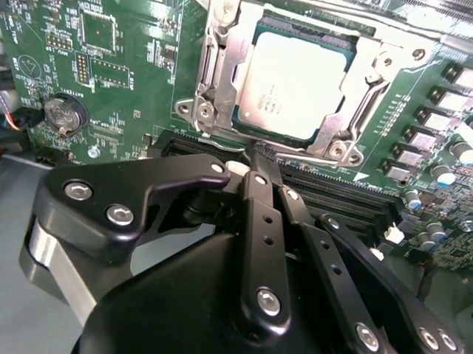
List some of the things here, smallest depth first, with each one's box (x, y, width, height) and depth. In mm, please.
silver cylindrical capacitor: [449, 142, 24, 22]; 136 mm
green motherboard: [0, 0, 473, 271]; 143 mm
silver cylindrical capacitor: [430, 164, 26, 23]; 145 mm
silver cylindrical capacitor: [404, 190, 18, 20]; 158 mm
silver cylindrical capacitor: [426, 222, 20, 21]; 170 mm
silver cylindrical capacitor: [418, 232, 17, 19]; 175 mm

